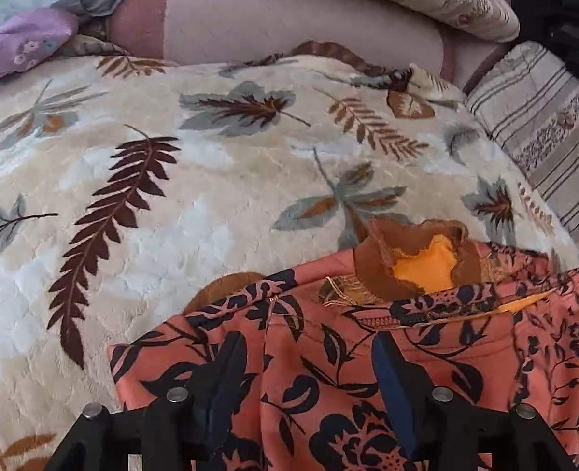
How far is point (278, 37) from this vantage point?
42.9 centimetres

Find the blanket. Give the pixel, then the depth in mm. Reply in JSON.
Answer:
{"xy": [139, 181], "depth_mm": 223}

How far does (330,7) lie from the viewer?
419mm

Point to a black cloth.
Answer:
(564, 26)

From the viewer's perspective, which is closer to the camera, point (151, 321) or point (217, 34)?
point (151, 321)

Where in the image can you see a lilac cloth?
(13, 45)

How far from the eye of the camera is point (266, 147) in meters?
0.286

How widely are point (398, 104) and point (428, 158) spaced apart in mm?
169

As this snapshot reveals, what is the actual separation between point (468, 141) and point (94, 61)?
65.7 cm

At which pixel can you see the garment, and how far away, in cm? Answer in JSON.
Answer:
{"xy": [356, 388], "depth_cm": 14.9}

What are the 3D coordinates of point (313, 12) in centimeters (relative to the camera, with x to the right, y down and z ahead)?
(3.4, -39.9, 41.7)

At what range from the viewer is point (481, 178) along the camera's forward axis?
1.315ft

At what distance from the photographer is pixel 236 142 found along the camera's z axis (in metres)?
0.278

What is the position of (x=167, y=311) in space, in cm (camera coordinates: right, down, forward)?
(-7.7, 4.6, 17.0)

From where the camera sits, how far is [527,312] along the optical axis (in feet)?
0.713

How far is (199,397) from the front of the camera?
0.239ft

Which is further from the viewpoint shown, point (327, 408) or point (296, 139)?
point (296, 139)

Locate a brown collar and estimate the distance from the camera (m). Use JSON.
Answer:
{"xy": [414, 248], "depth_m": 0.242}

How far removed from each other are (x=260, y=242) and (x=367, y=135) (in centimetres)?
23.2

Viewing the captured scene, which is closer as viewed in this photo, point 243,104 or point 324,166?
point 324,166

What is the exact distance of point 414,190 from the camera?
321 millimetres

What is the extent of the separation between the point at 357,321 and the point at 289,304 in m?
0.046
